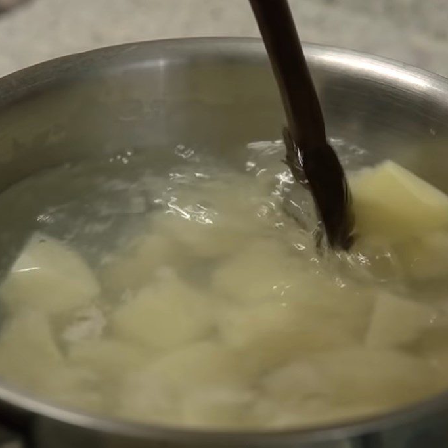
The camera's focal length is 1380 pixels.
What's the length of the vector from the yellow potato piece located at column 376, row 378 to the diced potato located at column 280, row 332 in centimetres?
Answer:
5.1 cm.
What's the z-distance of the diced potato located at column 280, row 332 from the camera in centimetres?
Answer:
51.6 cm.
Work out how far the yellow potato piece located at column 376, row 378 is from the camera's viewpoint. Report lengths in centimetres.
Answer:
47.9 cm.
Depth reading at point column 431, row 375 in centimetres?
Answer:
48.8 cm.
